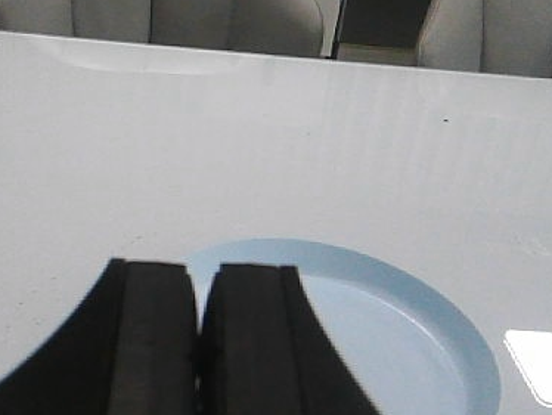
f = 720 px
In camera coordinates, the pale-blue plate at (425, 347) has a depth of 42cm.
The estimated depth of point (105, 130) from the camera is 62cm.
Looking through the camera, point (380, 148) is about 67cm away.
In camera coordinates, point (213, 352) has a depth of 9cm.
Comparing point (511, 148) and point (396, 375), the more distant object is point (511, 148).
